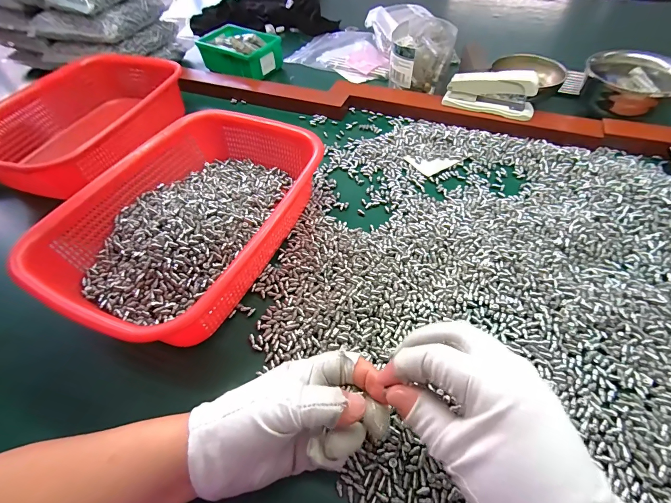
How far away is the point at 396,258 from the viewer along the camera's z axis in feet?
1.111

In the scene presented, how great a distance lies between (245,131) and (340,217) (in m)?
0.173

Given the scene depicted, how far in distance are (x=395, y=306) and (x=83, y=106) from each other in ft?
2.039

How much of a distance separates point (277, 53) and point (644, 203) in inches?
24.40

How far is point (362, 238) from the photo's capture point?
1.164ft

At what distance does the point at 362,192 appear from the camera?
0.413 m

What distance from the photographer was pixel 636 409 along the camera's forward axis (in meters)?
0.248

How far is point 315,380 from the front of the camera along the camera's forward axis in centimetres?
21.6

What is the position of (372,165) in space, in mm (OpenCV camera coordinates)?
(52, -120, 441)

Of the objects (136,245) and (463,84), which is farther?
(463,84)

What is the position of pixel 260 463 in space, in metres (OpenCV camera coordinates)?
(-0.046, 0.129, 0.192)

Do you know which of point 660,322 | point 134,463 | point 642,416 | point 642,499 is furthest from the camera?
point 660,322

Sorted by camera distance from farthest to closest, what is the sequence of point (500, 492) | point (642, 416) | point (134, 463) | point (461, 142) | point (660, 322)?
point (461, 142)
point (660, 322)
point (642, 416)
point (134, 463)
point (500, 492)

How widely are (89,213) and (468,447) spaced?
39.5 cm

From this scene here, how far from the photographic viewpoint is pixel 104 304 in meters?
0.314

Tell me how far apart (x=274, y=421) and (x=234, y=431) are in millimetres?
25

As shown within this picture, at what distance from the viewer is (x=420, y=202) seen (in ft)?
1.286

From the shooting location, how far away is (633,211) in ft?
1.143

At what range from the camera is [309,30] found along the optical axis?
0.739 metres

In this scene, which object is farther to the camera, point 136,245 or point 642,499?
point 136,245

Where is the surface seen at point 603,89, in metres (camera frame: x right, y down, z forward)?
(0.384, -0.231, 0.452)

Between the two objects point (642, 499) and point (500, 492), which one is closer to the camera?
point (500, 492)

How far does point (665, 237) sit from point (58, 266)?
0.621 meters
